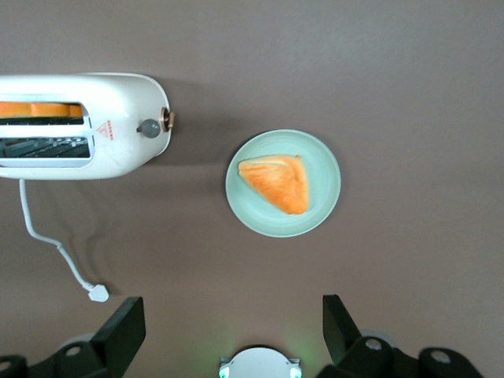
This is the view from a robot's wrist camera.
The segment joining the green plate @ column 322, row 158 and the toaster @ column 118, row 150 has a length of three hundred twenty-four millimetres.
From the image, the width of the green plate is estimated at two hundred three millimetres.
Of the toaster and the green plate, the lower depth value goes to the toaster.
